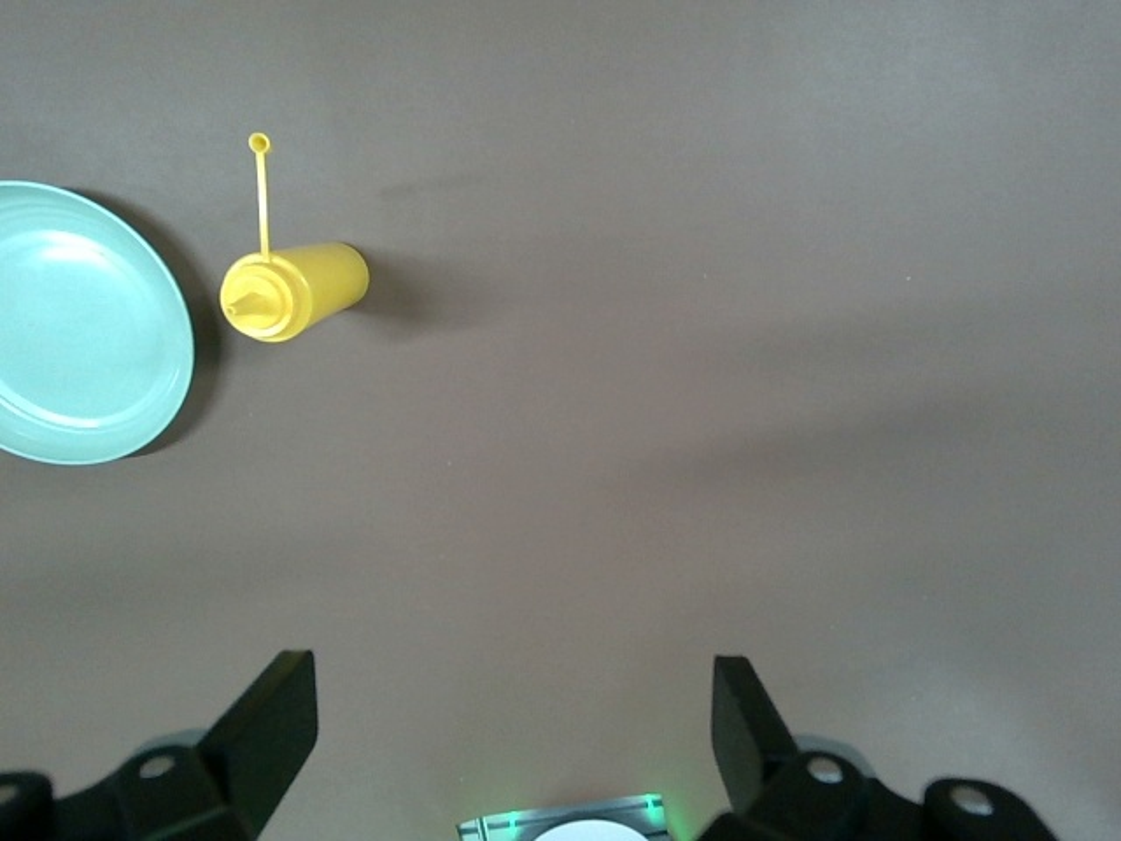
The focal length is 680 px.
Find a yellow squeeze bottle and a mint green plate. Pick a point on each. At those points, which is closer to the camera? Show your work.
Yellow squeeze bottle: pixel (282, 289), depth ≈ 35.5 cm
Mint green plate: pixel (95, 323), depth ≈ 49.0 cm
Compare the depths: 35.5 < 49.0
Closer to the camera: yellow squeeze bottle
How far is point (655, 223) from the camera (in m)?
0.493
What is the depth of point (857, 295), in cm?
51.5
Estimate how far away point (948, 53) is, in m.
0.468
